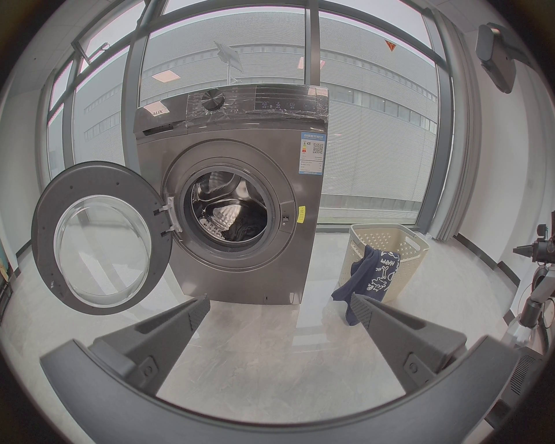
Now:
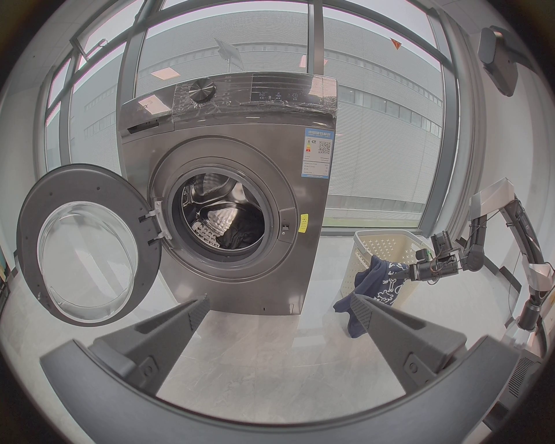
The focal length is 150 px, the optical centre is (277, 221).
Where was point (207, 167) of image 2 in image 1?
[216, 166]
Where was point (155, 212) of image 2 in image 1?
[168, 206]
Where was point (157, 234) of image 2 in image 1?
[169, 227]
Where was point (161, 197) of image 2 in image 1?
[173, 193]
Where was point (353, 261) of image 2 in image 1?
[349, 253]
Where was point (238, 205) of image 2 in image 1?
[241, 201]
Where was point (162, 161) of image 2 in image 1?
[176, 161]
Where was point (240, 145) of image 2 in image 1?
[246, 147]
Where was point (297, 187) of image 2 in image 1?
[294, 183]
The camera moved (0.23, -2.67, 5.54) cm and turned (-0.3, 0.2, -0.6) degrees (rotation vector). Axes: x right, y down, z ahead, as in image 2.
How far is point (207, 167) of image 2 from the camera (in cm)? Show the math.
Same point in image 1: (216, 166)
Lens distortion: too large to triangulate
Estimated depth ≈ 33.1 cm
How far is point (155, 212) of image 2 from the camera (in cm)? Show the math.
Same point in image 1: (168, 206)
Lens distortion: too large to triangulate
Estimated depth ≈ 37.2 cm
